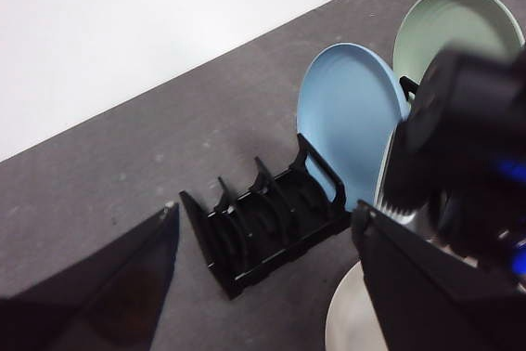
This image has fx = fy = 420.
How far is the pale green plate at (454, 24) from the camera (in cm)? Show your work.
Actual span ~ 15.4 cm
Opposite edges: (393, 44), (509, 11)
Span in pixels = sqrt((509 - 393)**2 + (44 - 11)**2) = 121 px
Depth = focal length * actual span / span in pixels = 420 * 15.4 / 121 = 53.5 cm
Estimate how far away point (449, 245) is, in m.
0.246
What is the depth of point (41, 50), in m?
0.733
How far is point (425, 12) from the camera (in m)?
0.550
